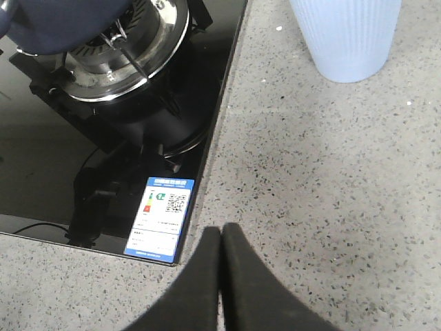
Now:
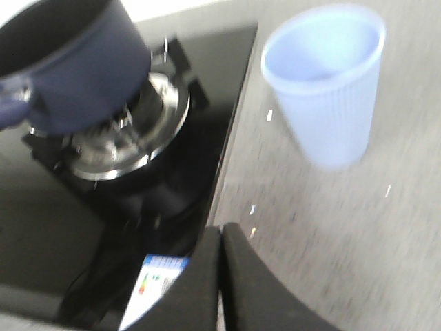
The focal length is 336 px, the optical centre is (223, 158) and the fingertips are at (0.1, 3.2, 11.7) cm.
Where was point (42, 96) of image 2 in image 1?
[22, 6]
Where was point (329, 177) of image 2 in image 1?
[344, 92]
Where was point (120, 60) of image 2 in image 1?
out of view
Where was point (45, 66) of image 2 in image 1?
out of view
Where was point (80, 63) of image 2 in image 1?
out of view
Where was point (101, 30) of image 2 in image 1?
out of view
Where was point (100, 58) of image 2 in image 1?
out of view
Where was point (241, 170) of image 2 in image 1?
[246, 93]
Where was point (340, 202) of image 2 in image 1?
[354, 120]
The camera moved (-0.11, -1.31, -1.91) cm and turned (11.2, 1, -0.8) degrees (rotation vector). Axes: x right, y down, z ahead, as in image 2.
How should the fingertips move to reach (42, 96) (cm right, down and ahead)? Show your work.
Match in image 1: (22, 6)
Lens distortion: small
Without the rotation = (22, 6) rotated by (-11.2, -1, 0.8) degrees = (29, 76)
Shift in y = 76 - 96 = -20 px
Pixels from centre = 76 - 158 = -82 px
Depth = (focal length * move down - pixels from centre * move ahead) / shift = (336 * (-1.31) - (-82) * (-1.91)) / (-20) = (-440.16 - 156.62) / (-20) = -596.78 / (-20) = 29.8 cm
Right of the camera ≈ -15.8 cm
Down from the camera ≈ -5.4 cm
From the fingertips = (right, down, depth) - fingertips = (-15.8, -5.4, 29.8) - (0.1, 3.2, 11.7) = (-15.9, -8.6, 18.1) cm
Would the fingertips close on that exact spot? no
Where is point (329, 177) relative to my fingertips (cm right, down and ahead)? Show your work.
Match in image 1: (344, 92)
Lens distortion: small, but the parallax is too slight for a reliable depth
Depth by eye ≈ 29.6 cm
Right of the camera = (x - centre x) * depth / focal length = (329 - 223) * 29.6 / 336 = 9.3 cm
Down from the camera = (y - centre y) * depth / focal length = (177 - 158) * 29.6 / 336 = 1.7 cm
From the fingertips = (right, down, depth) - fingertips = (9.3, 1.7, 29.6) - (0.1, 3.2, 11.7) = (9.2, -1.5, 17.9) cm
Would the fingertips close on that exact spot? no
